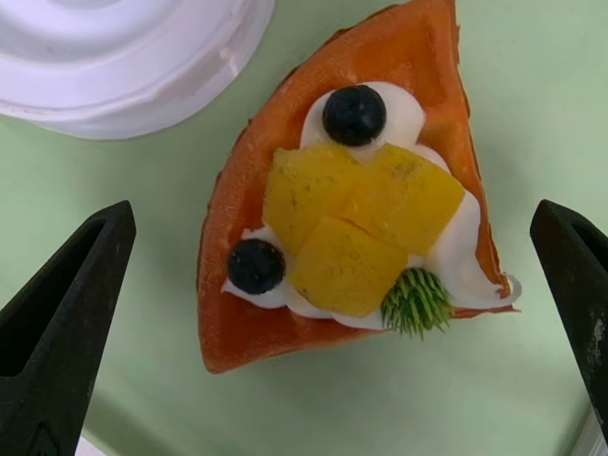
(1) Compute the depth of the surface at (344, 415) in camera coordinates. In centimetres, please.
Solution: 16.4 centimetres
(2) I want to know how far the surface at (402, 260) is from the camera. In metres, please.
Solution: 0.110 metres
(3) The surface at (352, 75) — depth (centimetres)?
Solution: 12.2 centimetres
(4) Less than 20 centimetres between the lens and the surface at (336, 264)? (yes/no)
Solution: Yes
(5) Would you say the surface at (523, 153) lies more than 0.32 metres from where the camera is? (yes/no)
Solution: No
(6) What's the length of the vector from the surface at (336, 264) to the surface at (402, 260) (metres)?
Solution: 0.016 metres
